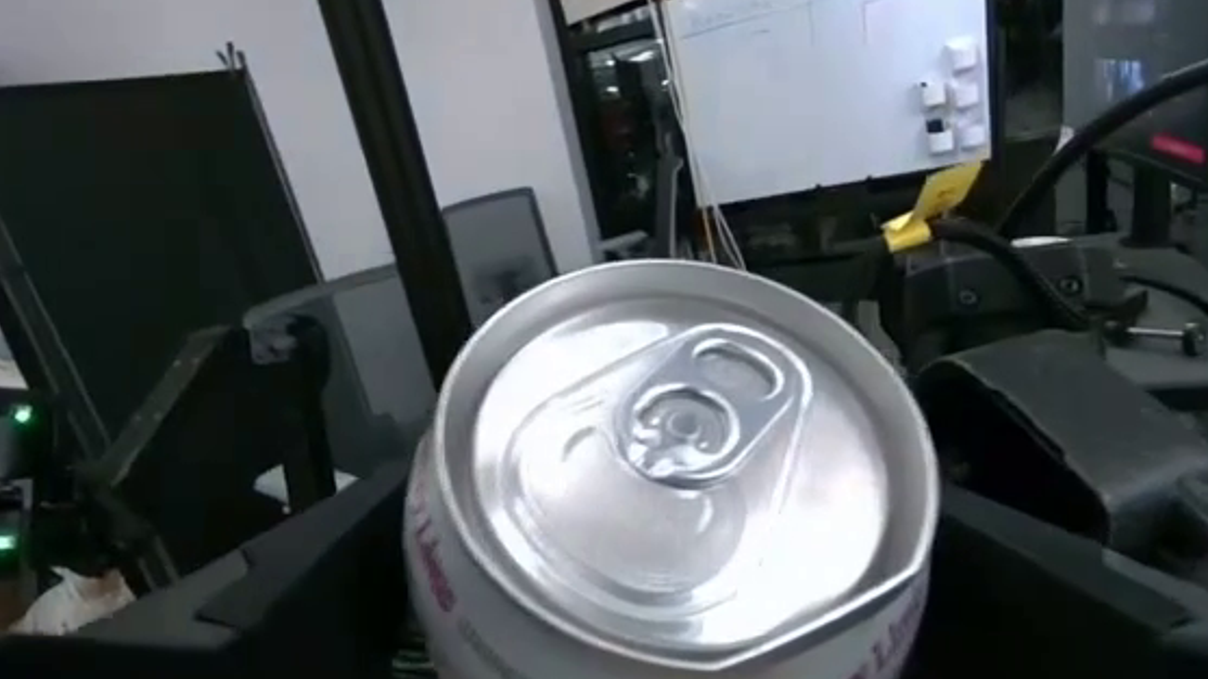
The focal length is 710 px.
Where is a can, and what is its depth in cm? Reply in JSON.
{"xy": [671, 521], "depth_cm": 7.6}
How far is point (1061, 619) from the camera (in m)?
0.068
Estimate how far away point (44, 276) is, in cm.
154.7
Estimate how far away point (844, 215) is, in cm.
309.7
